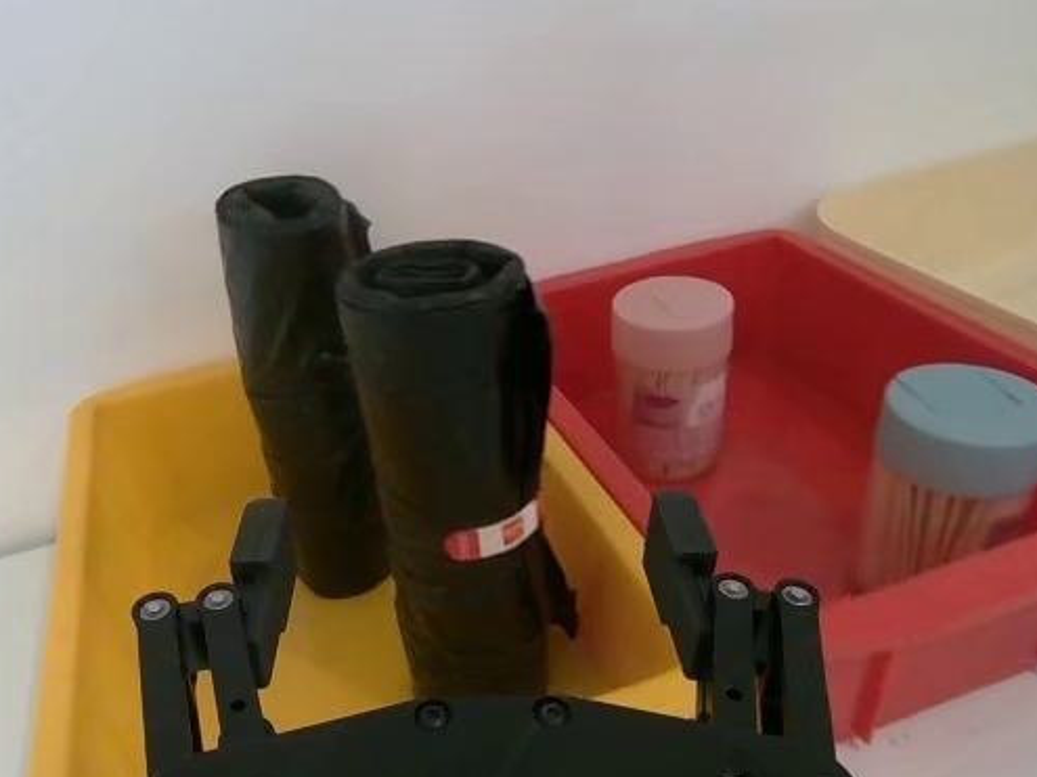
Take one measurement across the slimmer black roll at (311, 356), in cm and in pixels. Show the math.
Actual size ≈ 16.5 cm
Edges: (286, 177), (346, 596)
Size in pixels = √((346 - 286)² + (596 - 177)²) = 423 px
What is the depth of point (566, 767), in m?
0.108
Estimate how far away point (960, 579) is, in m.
0.234
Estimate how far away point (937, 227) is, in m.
0.501
